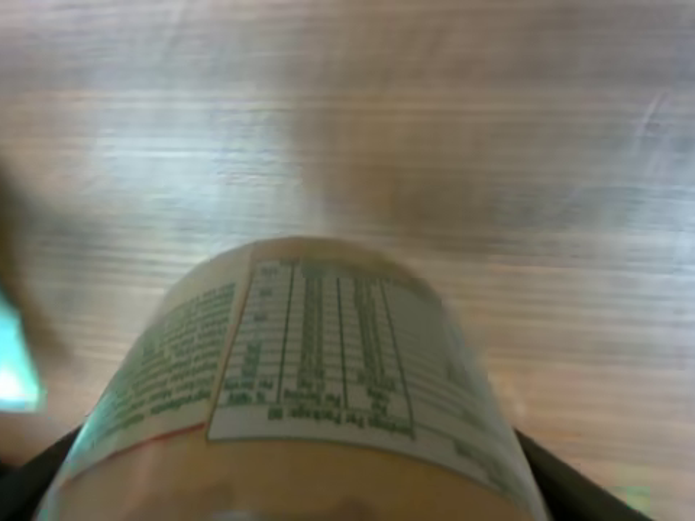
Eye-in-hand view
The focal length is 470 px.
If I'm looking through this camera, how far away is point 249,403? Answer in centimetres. 5.2
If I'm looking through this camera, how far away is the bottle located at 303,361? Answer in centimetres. 5.8
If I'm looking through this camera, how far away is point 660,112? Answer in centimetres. 9.7
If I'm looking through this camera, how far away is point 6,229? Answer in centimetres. 14.9
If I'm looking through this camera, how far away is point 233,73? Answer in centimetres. 10.2
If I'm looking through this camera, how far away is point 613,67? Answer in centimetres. 9.2
